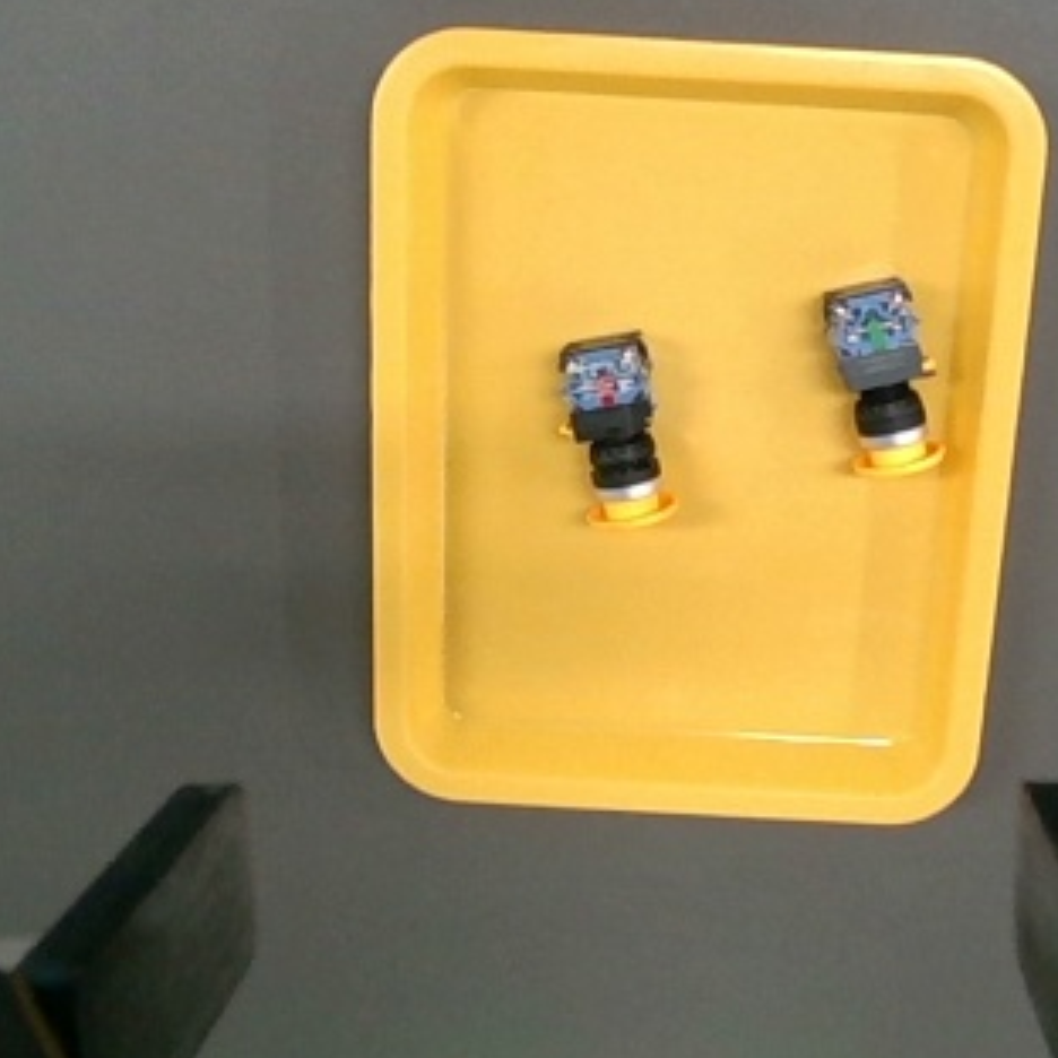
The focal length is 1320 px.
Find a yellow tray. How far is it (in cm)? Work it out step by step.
Location: (771, 652)
Opposite edges: (672, 812), (715, 47)
Span in the image = sqrt((715 - 672)^2 + (812 - 47)^2) = 766 px
Real span: about 33.2 cm
Depth = focal length * real span / span in the image = 1320 * 33.2 / 766 = 57.2 cm
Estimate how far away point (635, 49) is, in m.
0.503
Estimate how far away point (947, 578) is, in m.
0.570
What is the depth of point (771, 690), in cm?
59.6
